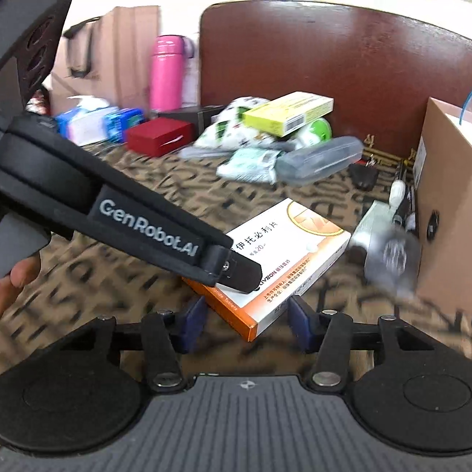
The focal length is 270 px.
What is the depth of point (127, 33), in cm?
37.6
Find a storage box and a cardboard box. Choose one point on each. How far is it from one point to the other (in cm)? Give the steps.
Storage box: pixel (295, 244), depth ~ 16.7 cm
Cardboard box: pixel (287, 113), depth ~ 31.2 cm
Difference across the image ~ 15.9 cm
Depth difference = 31.2 - 16.7 = 14.5 cm
Distance = sqrt(difference across the image**2 + depth difference**2) = sqrt(15.9**2 + 14.5**2) = 21.5 cm
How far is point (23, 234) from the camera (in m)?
0.082
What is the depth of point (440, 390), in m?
0.044
